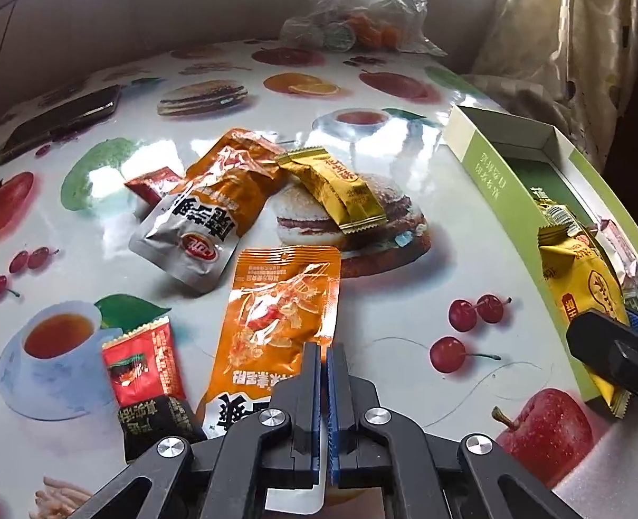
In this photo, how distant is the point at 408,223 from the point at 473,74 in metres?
0.614

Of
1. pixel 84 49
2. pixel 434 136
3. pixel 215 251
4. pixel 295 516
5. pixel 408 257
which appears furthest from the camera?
pixel 84 49

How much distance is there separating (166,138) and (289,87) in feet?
0.469

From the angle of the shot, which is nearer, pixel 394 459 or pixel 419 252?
pixel 394 459

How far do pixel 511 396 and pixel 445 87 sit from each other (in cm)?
37.6

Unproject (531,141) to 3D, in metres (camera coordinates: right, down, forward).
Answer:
(0.224, -0.127, 0.275)

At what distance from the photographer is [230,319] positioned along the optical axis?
0.143 meters

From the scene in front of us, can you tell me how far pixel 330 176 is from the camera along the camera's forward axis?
0.612 feet

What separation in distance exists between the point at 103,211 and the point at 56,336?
0.092 meters

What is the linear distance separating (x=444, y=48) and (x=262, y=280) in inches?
28.06

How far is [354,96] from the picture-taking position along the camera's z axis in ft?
0.998

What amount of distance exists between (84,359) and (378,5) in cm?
50.0

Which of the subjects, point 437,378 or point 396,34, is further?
point 396,34

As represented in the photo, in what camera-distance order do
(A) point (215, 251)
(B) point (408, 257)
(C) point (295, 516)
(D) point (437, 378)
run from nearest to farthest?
(C) point (295, 516) → (D) point (437, 378) → (A) point (215, 251) → (B) point (408, 257)

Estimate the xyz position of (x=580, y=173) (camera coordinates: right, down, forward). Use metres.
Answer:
(0.265, -0.090, 0.243)

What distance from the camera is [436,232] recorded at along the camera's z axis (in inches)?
7.70

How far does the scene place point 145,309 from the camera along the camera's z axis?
5.74 inches

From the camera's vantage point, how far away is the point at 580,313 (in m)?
0.086

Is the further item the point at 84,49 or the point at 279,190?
the point at 84,49

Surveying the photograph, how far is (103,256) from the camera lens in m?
0.163

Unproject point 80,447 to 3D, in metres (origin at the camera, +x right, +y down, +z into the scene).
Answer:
(-0.109, 0.084, 0.099)

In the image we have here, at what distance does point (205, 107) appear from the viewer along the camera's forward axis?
0.889 feet

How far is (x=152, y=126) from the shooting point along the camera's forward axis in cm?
24.8
